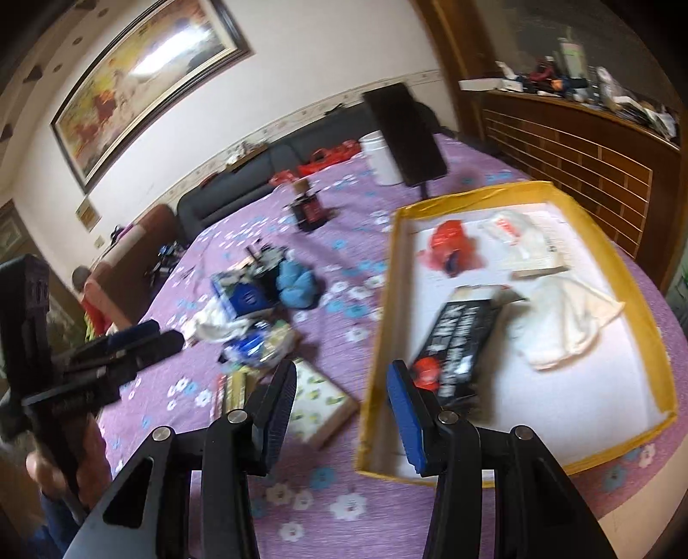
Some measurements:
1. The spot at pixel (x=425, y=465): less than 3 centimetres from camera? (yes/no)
No.
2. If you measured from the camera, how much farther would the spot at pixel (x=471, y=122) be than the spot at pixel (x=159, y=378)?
85.4 centimetres.
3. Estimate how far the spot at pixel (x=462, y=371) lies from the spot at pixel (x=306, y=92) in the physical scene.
189.3 centimetres.
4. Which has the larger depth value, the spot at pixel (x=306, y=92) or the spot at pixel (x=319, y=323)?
The spot at pixel (x=306, y=92).
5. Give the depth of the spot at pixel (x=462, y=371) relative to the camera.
15.7 centimetres.
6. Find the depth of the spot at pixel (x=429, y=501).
13.1 centimetres.
